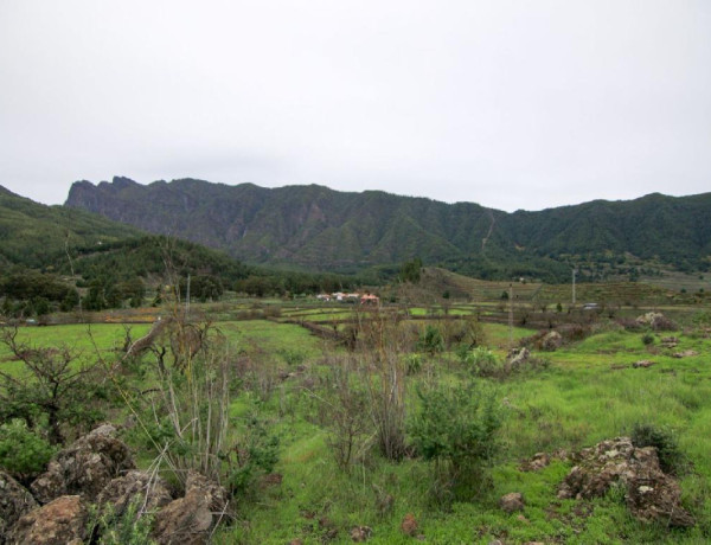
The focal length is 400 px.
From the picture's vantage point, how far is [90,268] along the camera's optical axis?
72688 mm

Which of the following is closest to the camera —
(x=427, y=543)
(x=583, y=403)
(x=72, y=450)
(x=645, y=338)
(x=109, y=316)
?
(x=427, y=543)

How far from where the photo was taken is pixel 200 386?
20.2 ft

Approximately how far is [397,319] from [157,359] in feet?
13.3

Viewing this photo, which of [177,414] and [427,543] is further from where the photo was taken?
[177,414]

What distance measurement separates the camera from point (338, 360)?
982cm

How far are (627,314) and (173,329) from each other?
43.5m

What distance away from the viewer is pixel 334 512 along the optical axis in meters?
5.12

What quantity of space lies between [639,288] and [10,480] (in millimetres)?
75596

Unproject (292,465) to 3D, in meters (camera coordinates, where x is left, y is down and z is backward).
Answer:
(1.12, 3.40, -7.12)

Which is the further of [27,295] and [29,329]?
[27,295]

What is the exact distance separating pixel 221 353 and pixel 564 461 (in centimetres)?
555

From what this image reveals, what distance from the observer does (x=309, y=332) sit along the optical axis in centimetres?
3553

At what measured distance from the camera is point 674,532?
4.26 metres

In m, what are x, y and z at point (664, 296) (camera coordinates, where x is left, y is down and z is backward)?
(-42.62, 3.35, -55.69)

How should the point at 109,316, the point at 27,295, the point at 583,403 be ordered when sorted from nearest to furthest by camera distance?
1. the point at 583,403
2. the point at 109,316
3. the point at 27,295

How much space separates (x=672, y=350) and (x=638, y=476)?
1365 cm

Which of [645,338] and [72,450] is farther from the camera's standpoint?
[645,338]

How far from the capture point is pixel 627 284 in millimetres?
65688

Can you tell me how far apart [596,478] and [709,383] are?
6706mm

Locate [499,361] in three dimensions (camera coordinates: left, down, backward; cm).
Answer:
(-573, 356, -1605)

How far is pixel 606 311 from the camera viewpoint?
4025cm

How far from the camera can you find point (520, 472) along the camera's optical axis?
5.95 metres
